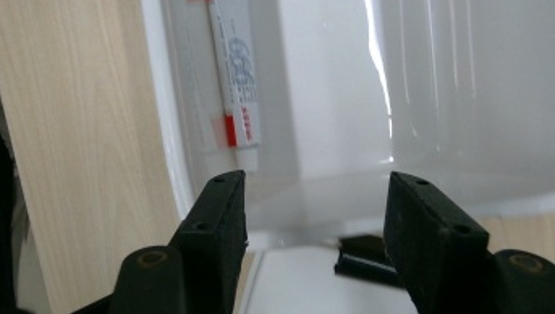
What's the spatial distance between the tube @ <235, 81> and the point at <486, 110> (mm)? A rough figure will do. Approximately 183 mm.
Who's farther from the camera here, the point at <204, 212> or the tube @ <235, 81>? The tube @ <235, 81> is farther.
Compare the depth of the point at <418, 245> and the point at <272, 180>. Which is farther? The point at <272, 180> is the farther one.
please estimate depth for the point at <491, 12>
Give it in mm. A rough figure will do. Approximately 259 mm.
The point at <91, 57> is less than 430 mm from camera, true? yes
If you measured straight from the point at <272, 180> to the point at <418, 245> with a ruler, what would you get (mm)? A rough figure will do. It's about 181 mm.
distance camera the point at <300, 99>
Give it in mm. A rough figure will do. 258 mm, roughly.
What depth would a depth sensor at the camera report for the point at <486, 110> (mm)? A rough figure will do. It's 257 mm away.
